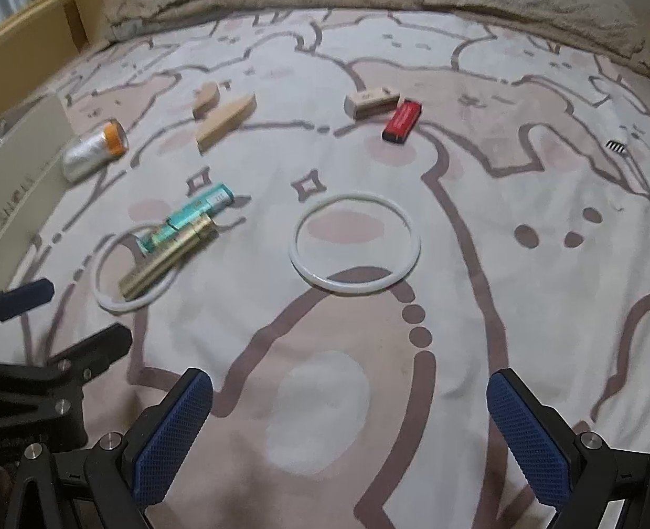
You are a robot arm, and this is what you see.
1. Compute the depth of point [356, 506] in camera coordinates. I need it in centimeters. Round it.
Roughly 12 centimeters
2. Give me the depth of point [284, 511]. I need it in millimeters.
Roughly 117 millimeters
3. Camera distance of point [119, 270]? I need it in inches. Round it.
Roughly 8 inches
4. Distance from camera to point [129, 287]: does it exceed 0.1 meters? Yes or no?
Yes
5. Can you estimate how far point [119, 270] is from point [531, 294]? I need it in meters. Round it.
Roughly 0.28 meters
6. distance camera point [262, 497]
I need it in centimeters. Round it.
Roughly 12 centimeters
